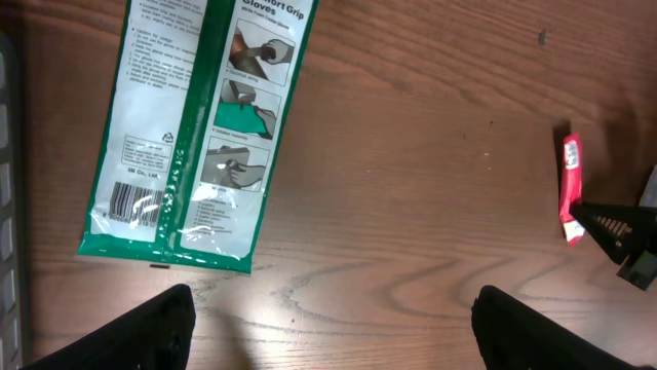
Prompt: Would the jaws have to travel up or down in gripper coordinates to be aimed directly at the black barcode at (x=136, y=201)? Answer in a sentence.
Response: In gripper coordinates, pointing straight at the black barcode at (x=136, y=201) requires the gripper to move down.

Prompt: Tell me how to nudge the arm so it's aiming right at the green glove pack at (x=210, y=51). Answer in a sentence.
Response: The planar move that aligns the end effector with the green glove pack at (x=210, y=51) is 0.094 meters to the left and 0.052 meters up.

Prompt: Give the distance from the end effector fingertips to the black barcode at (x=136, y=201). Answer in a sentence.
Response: The gap from the gripper tips to the black barcode at (x=136, y=201) is around 0.231 meters.

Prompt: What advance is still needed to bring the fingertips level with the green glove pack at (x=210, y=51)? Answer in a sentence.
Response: The approach depth from the fingertips to the green glove pack at (x=210, y=51) is about 0.208 meters.

